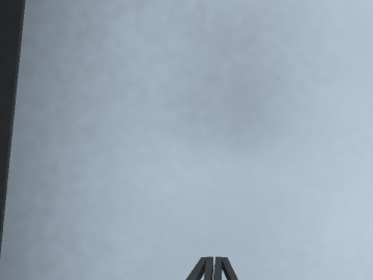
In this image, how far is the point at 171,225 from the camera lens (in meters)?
0.177

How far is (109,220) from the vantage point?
0.179 meters

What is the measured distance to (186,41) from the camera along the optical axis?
0.464 feet

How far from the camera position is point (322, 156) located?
0.154 m

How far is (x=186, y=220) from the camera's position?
0.175 m

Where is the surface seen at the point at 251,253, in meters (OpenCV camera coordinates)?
(0.031, 0.054, 0.179)

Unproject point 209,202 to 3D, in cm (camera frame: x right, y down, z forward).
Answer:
(1.1, 2.8, 17.0)

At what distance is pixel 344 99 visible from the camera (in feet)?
0.468

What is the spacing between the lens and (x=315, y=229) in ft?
0.556

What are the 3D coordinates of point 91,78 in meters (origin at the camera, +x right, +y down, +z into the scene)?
(-0.036, -0.024, 0.152)

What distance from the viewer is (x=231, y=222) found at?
0.567 feet

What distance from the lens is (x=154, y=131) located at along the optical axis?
0.158 meters
